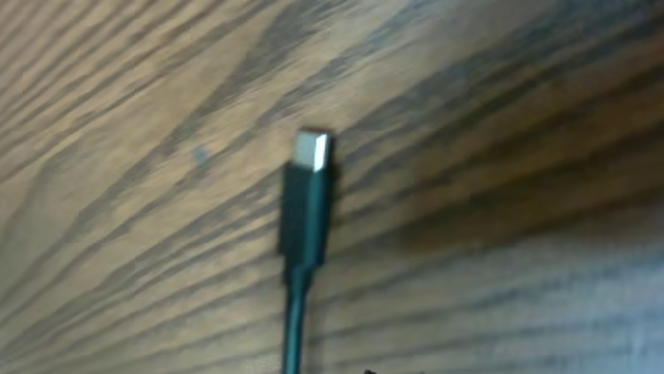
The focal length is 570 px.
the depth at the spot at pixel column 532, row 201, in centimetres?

10.4cm

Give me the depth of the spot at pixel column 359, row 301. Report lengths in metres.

0.129m

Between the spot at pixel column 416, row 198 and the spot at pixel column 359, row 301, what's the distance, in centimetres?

3.0cm

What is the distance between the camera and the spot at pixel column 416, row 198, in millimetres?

113mm

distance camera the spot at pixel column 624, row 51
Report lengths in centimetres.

9.0cm

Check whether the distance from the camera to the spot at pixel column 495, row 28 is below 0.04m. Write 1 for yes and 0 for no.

0

